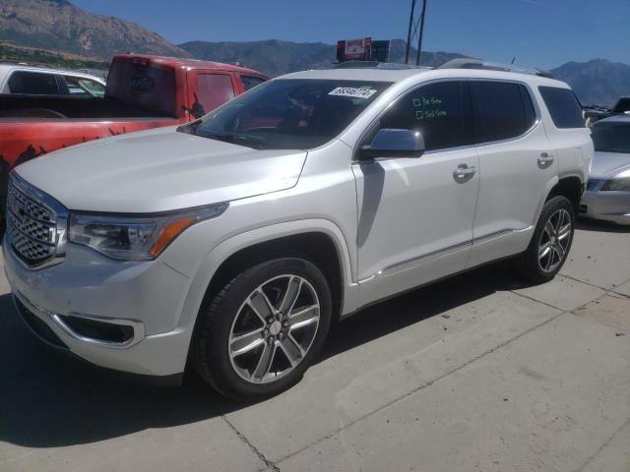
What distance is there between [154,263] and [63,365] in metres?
1.38

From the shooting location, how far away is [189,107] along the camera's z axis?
6.00 meters

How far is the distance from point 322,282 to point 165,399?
1079mm

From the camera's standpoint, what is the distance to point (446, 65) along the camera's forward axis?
4.04m

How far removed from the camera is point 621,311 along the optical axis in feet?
14.7

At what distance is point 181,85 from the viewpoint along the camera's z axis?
5.96m

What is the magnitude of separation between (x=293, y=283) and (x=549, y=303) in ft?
8.90

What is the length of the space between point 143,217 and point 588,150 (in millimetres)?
4288

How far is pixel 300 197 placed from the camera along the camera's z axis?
2.77 m

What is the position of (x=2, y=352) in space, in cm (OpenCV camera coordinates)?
(-194, 72, 333)

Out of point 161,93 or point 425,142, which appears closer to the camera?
point 425,142

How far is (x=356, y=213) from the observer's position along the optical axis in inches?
120

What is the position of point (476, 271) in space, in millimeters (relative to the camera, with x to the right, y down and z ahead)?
(1599, 355, 5293)

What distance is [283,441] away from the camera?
2.66 metres

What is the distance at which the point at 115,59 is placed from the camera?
6.69 m

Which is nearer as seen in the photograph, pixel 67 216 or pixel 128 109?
pixel 67 216

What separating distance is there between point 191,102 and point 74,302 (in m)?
4.06

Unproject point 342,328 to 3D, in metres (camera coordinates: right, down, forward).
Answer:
(0.20, 0.68, 3.92)

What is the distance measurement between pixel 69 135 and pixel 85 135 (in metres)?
0.14

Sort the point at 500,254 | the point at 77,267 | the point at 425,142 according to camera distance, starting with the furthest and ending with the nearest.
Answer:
1. the point at 500,254
2. the point at 425,142
3. the point at 77,267

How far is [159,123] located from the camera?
566 cm

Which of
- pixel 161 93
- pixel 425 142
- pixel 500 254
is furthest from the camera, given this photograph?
pixel 161 93

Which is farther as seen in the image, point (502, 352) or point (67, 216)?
point (502, 352)
